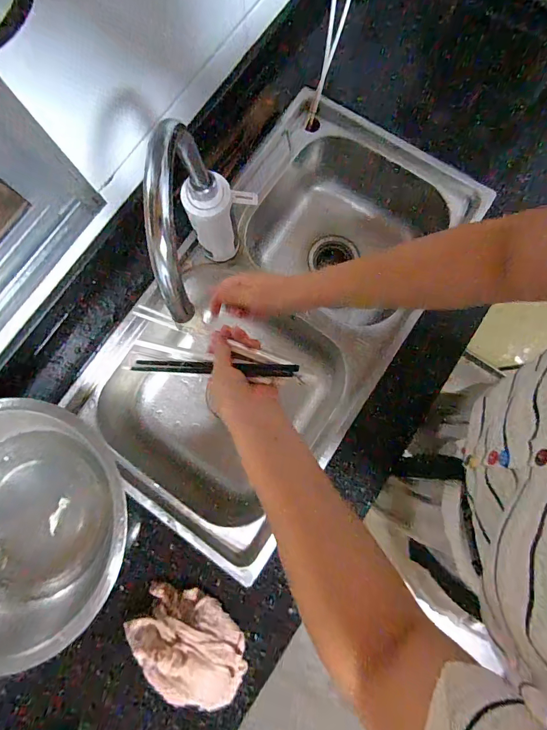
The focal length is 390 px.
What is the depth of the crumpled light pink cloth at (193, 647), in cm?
51.8
